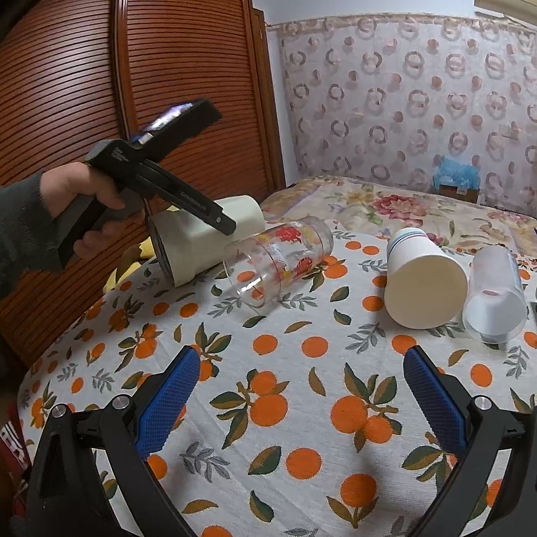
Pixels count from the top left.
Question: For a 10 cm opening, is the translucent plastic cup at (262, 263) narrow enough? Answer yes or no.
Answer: yes

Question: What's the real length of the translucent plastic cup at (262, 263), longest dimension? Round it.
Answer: 12 cm

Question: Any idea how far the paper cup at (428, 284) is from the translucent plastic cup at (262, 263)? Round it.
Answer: 13 cm

